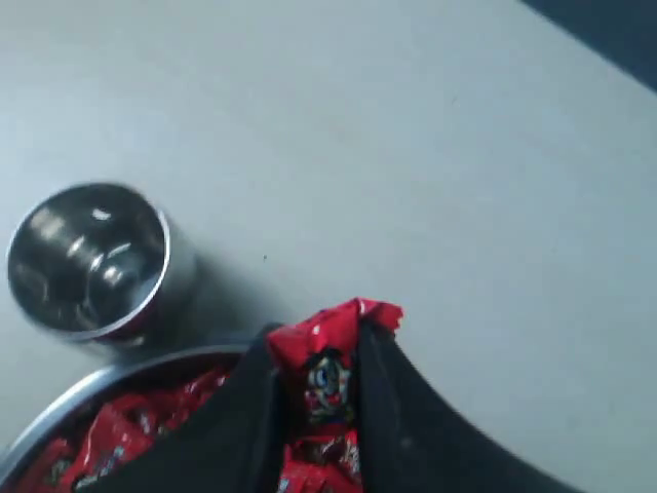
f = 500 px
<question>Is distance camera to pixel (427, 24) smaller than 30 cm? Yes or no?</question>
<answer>No</answer>
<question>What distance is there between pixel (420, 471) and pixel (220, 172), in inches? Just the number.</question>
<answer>10.7</answer>
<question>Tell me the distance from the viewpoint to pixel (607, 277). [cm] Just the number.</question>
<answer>31.6</answer>
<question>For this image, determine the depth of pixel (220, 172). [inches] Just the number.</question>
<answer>12.4</answer>
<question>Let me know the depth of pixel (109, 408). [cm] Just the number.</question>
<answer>23.7</answer>
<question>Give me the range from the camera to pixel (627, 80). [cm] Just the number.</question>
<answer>36.4</answer>
